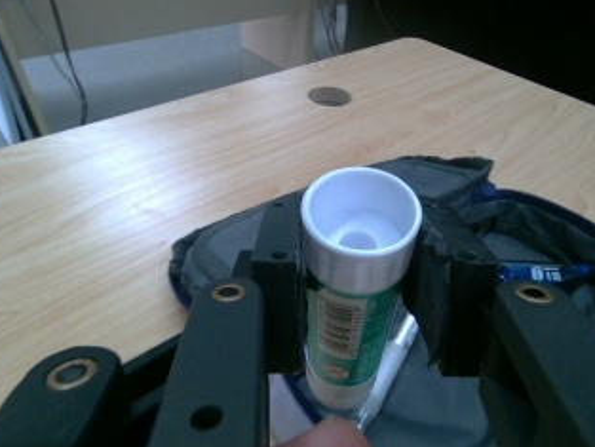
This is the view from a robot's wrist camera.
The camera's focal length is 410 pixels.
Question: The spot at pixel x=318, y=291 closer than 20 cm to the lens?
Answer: Yes.

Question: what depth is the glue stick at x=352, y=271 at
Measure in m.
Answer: 0.089 m.

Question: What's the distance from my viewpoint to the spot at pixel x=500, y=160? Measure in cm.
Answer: 37.8 cm.

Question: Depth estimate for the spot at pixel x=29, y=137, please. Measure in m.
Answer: 1.497 m.

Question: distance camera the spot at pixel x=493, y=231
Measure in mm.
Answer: 290 mm.

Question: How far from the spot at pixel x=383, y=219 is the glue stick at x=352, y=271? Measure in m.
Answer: 0.023 m.

